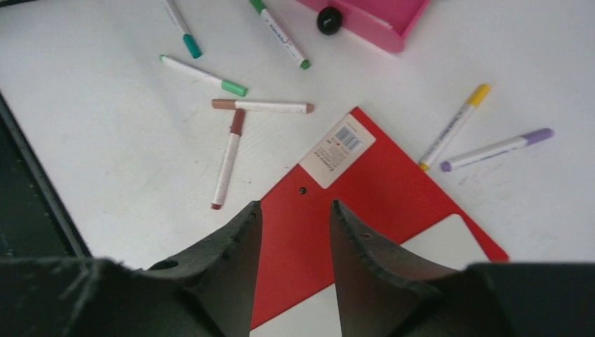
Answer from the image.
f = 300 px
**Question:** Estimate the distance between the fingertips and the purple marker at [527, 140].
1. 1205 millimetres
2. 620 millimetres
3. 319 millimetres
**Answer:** 3

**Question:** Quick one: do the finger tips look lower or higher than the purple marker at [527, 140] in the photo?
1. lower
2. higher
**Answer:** 1

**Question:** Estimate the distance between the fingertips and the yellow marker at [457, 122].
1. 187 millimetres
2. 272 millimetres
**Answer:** 2

